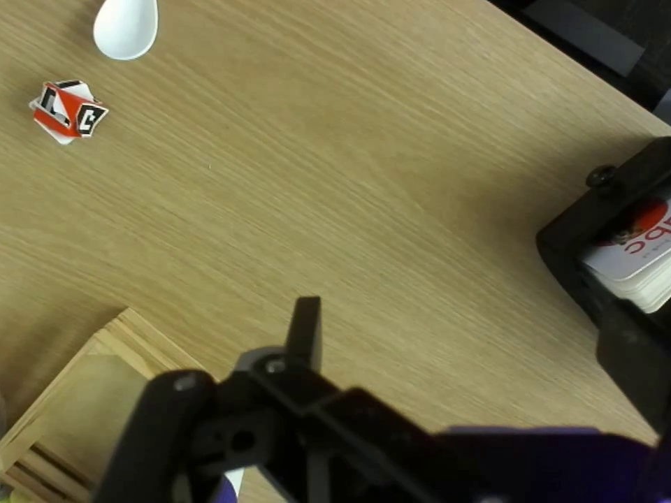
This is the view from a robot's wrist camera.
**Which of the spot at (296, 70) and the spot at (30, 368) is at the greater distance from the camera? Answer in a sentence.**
The farther one is the spot at (30, 368).

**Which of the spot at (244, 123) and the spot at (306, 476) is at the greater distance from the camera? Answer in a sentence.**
The farther one is the spot at (244, 123).

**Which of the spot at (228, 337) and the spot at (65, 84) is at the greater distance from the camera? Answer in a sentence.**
The farther one is the spot at (228, 337).

